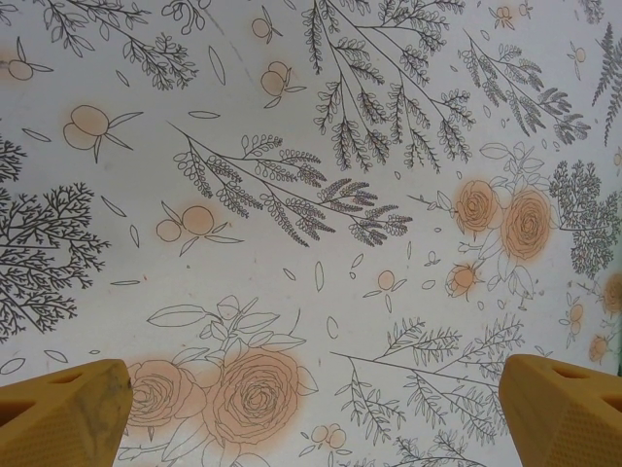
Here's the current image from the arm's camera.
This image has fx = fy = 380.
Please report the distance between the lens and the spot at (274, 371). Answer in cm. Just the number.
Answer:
16.1
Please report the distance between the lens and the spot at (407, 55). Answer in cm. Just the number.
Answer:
17.2
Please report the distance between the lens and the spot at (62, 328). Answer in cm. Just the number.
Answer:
12.8
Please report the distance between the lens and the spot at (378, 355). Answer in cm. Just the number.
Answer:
18.2
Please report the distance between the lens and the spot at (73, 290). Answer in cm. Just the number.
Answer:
12.8
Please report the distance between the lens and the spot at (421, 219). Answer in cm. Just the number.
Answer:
18.4
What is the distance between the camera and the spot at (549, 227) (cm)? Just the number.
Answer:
22.4
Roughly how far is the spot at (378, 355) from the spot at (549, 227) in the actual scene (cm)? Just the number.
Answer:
13.2
